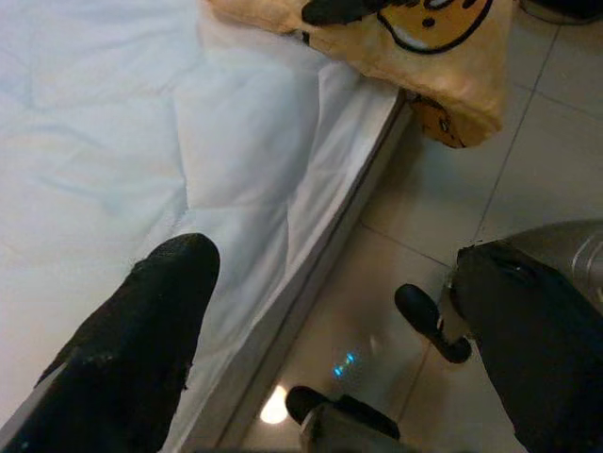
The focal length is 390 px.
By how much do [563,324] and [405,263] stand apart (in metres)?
0.78

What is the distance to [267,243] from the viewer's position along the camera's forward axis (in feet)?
0.96

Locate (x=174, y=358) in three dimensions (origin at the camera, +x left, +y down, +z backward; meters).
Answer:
(0.025, 0.025, -0.074)

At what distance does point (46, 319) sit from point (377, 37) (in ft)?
1.01

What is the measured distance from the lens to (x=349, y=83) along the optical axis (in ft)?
1.08

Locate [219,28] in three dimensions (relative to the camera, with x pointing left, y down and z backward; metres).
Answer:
(0.063, -0.146, -0.279)

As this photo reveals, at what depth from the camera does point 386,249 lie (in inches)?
33.03

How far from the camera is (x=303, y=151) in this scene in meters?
0.31

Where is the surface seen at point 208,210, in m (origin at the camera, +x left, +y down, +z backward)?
(0.065, -0.011, -0.260)

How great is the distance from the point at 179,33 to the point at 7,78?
12.1 cm

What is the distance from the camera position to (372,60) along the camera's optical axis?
32.2 cm

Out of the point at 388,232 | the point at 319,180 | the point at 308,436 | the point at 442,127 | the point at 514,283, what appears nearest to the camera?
the point at 514,283

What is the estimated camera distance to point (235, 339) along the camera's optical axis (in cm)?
28.8

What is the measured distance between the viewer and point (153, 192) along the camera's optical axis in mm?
249

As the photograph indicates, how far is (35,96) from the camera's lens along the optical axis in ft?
0.85

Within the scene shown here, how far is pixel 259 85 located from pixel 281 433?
63.8 cm

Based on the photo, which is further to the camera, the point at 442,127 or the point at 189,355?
the point at 442,127

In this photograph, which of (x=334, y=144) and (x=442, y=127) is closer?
(x=334, y=144)

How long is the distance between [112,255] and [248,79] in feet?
0.50

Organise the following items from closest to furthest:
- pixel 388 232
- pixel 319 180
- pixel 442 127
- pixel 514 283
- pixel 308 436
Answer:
pixel 514 283, pixel 319 180, pixel 308 436, pixel 442 127, pixel 388 232

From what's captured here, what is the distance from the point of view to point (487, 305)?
0.286ft

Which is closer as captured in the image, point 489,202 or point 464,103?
point 464,103

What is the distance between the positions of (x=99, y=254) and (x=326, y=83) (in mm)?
210
